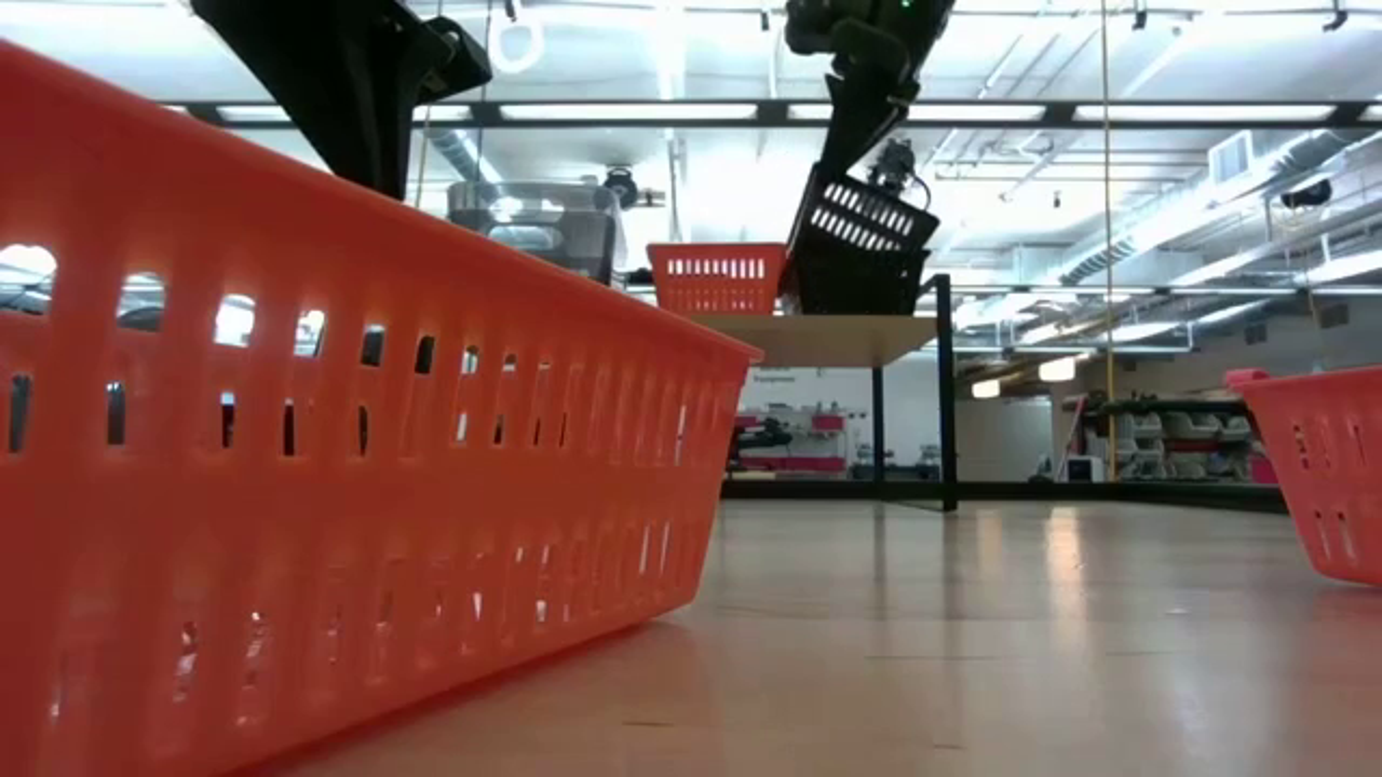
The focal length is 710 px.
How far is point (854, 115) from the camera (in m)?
0.538
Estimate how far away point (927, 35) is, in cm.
51.9
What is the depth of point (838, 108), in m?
0.536
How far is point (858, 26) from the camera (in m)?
0.461
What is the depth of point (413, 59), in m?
0.296
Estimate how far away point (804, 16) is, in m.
0.522
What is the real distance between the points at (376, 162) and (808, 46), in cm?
41.8
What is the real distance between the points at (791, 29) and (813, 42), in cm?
2.8
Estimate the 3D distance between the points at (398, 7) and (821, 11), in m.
0.324
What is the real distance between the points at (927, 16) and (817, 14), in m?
0.079
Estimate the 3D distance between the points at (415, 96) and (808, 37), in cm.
32.2
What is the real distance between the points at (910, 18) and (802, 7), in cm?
7.8
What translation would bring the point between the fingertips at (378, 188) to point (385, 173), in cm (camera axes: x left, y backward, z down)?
0.1, -0.7, -0.8
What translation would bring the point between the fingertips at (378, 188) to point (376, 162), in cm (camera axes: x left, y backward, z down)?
-0.3, 0.9, -0.7
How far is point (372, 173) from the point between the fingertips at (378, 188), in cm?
1.2
